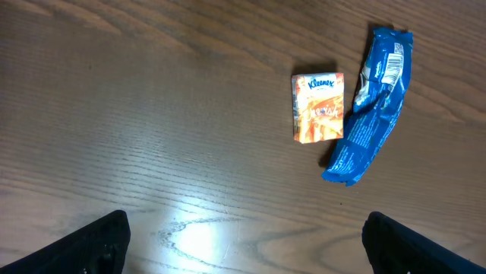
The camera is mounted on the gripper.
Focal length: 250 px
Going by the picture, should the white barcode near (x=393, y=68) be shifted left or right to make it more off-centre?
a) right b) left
a
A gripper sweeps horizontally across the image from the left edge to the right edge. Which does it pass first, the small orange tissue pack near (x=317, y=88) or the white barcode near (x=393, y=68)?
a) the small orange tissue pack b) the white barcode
a
